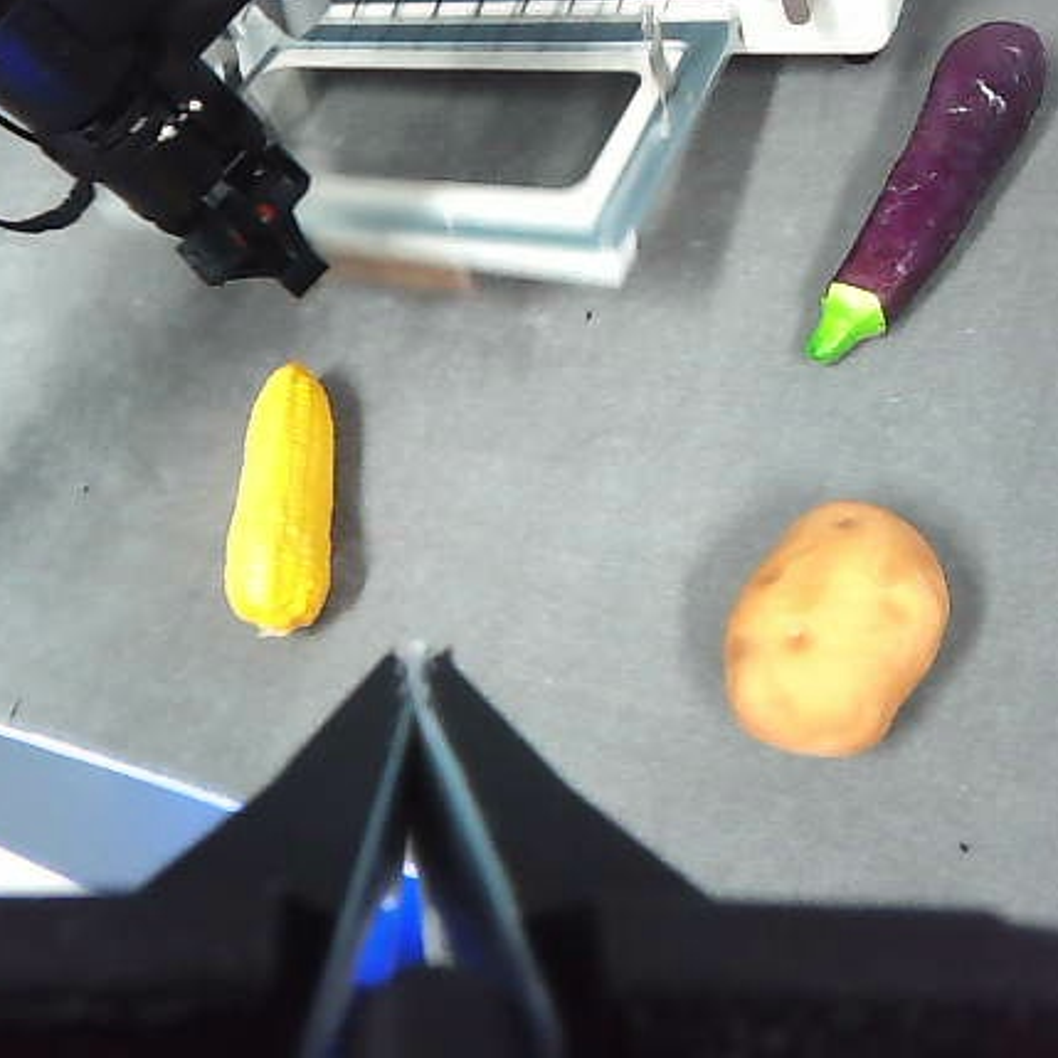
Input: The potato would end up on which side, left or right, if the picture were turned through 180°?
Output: left
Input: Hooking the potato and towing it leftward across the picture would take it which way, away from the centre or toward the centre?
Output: toward the centre
